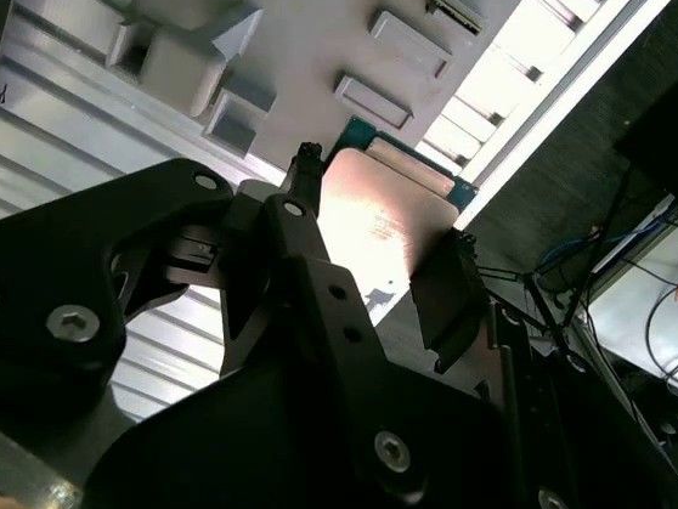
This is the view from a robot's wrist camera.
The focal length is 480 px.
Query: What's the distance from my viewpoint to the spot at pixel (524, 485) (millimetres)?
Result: 68 millimetres.
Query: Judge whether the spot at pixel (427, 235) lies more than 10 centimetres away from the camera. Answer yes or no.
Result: Yes.
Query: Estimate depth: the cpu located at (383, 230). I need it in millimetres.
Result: 146 millimetres.
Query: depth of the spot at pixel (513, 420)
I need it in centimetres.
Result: 8.0 centimetres.
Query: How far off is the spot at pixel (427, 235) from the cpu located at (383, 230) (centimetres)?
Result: 1.4 centimetres.
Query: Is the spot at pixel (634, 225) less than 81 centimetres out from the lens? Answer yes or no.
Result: No.
